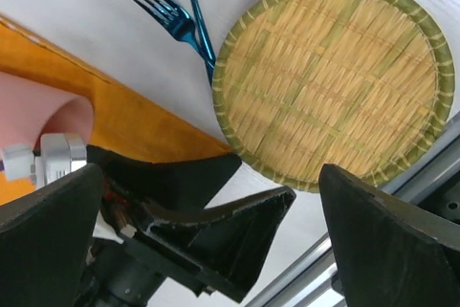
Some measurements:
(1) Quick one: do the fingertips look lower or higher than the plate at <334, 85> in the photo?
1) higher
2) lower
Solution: 2) lower
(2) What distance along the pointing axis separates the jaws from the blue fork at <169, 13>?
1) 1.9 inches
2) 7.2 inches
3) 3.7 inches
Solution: 2) 7.2 inches
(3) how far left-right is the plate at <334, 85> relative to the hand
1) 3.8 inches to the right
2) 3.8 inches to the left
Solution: 1) 3.8 inches to the right
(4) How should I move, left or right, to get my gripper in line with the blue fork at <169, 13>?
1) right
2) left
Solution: 2) left
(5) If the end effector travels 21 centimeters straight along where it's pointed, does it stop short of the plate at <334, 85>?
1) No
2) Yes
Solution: 1) No
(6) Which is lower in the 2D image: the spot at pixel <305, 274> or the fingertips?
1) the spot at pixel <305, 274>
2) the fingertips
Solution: 1) the spot at pixel <305, 274>
